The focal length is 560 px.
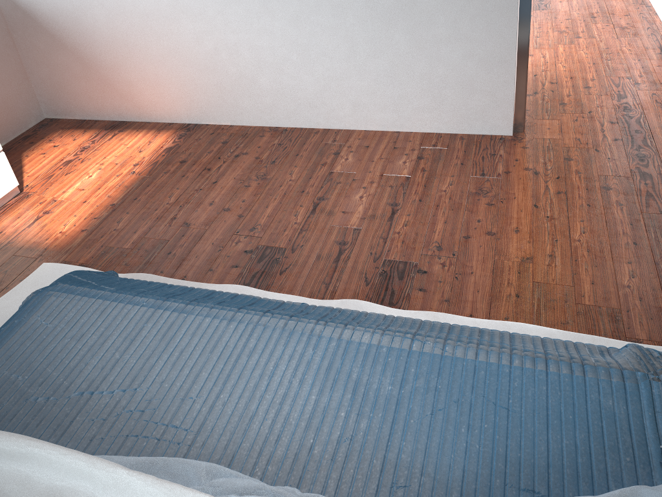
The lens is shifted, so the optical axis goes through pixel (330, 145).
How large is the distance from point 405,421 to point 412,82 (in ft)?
6.19

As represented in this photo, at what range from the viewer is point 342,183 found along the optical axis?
2654 millimetres

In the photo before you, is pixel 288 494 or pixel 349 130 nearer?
pixel 288 494

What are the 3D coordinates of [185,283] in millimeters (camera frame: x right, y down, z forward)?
(-557, 528, 2163)

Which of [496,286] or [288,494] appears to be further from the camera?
[496,286]

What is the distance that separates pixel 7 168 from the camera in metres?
2.83

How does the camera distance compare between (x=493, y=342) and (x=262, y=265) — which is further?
(x=262, y=265)

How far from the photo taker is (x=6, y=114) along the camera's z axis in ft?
11.5

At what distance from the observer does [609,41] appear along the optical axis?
12.4 ft

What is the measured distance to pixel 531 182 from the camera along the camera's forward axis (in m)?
2.48

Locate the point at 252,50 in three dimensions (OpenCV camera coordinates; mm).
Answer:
(-425, -514, 3049)

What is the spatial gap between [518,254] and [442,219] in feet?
1.13

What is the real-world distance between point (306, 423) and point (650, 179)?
6.13ft

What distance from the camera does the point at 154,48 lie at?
3233 millimetres

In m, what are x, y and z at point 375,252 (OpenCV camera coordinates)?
(0.17, 0.42, 2.20)

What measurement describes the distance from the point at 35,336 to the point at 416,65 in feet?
6.53

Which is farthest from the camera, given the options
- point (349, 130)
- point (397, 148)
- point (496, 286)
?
point (349, 130)

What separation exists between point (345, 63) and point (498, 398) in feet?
6.42

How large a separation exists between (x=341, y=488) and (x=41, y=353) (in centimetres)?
92

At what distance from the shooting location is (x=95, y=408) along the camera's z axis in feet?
4.49

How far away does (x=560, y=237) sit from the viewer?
215 centimetres

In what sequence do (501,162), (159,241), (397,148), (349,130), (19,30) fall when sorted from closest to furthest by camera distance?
(159,241) < (501,162) < (397,148) < (349,130) < (19,30)

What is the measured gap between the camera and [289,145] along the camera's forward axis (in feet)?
9.96
